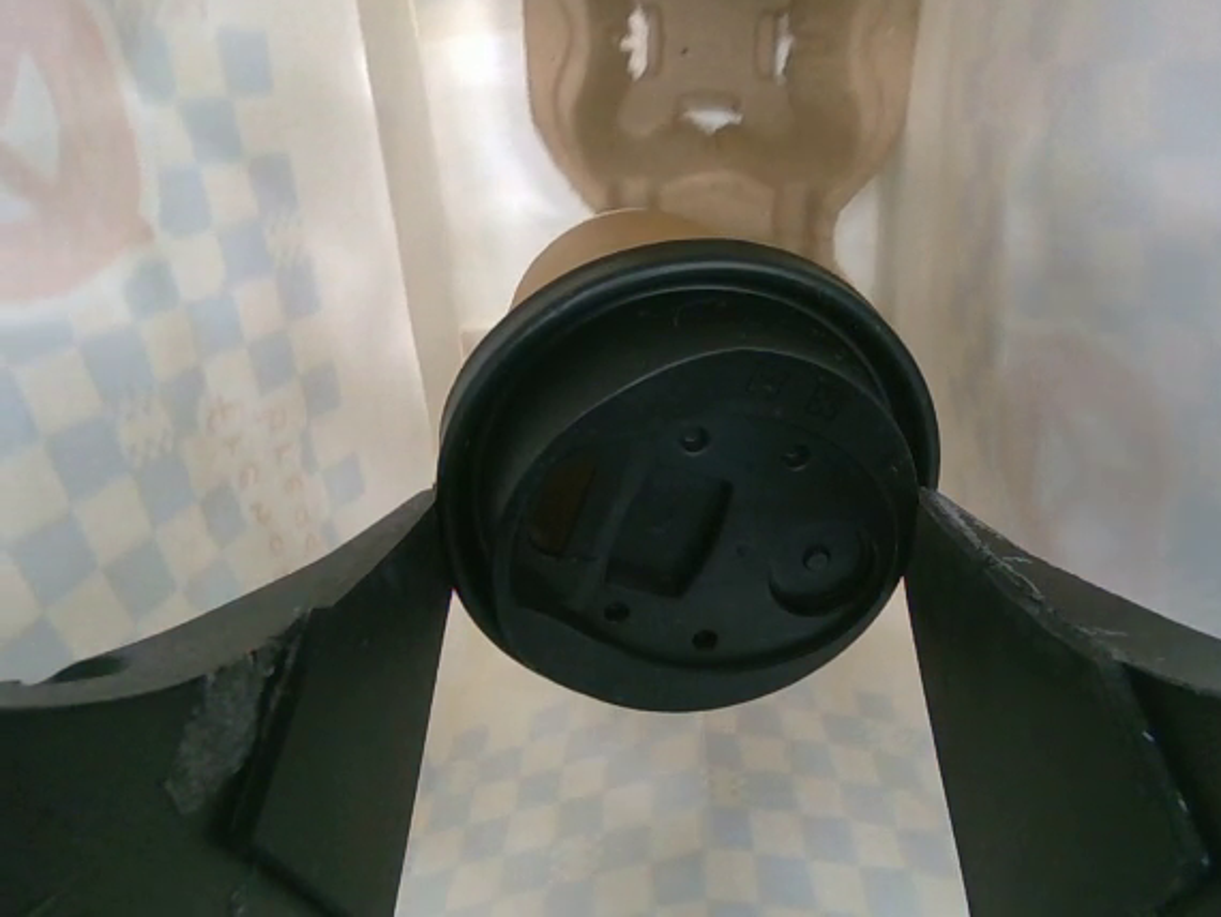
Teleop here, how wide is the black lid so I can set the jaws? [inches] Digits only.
3.3
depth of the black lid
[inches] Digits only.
4.9
